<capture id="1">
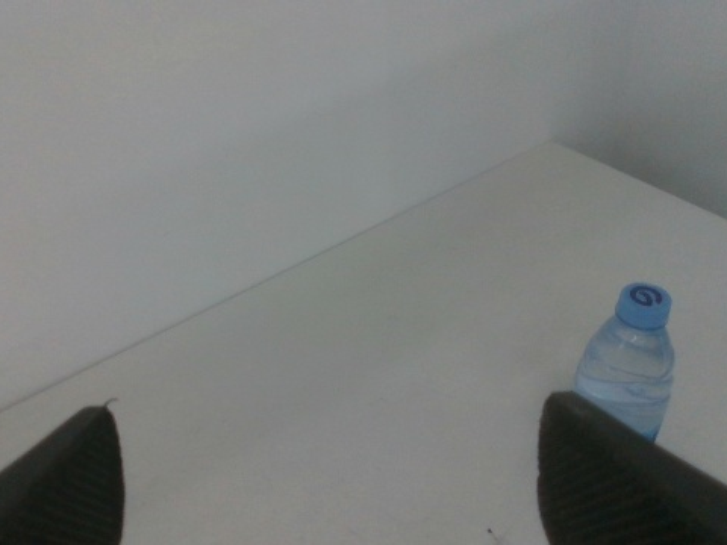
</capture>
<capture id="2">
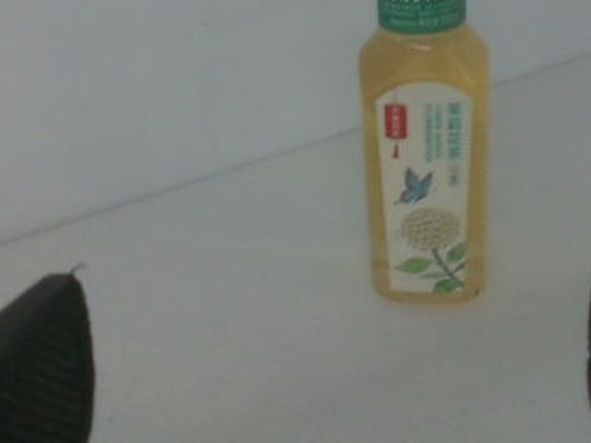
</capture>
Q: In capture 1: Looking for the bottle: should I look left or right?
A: right
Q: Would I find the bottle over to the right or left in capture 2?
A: right
